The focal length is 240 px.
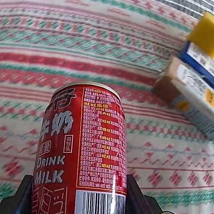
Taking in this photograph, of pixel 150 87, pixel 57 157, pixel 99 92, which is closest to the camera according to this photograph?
pixel 57 157

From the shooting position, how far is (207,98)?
0.755ft

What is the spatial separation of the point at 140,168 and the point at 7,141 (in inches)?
5.35

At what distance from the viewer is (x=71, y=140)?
3.36 inches

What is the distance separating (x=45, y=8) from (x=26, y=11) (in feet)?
0.10

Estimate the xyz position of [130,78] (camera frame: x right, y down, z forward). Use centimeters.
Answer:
(3.1, -3.6, 25.0)

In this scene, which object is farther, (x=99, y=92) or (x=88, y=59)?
(x=88, y=59)

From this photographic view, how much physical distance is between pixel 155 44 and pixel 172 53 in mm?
33

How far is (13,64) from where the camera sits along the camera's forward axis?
205 mm

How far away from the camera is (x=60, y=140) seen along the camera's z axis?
86 mm

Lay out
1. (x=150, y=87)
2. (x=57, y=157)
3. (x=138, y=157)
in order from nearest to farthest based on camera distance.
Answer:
1. (x=57, y=157)
2. (x=138, y=157)
3. (x=150, y=87)

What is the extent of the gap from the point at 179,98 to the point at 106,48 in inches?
4.53

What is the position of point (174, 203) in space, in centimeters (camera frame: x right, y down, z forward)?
(7.8, 10.3, 19.1)

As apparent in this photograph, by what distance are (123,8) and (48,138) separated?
1.004ft

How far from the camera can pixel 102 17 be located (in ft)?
0.96

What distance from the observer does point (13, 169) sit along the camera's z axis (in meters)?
0.15

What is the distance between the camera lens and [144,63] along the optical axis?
0.27 m

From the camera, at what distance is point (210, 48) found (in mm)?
291

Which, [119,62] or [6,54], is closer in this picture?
[6,54]

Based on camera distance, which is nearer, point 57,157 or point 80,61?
point 57,157

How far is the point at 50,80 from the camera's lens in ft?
0.69

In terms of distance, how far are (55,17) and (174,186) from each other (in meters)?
0.27

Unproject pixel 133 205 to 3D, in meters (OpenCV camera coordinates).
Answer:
(0.013, 0.043, 0.079)
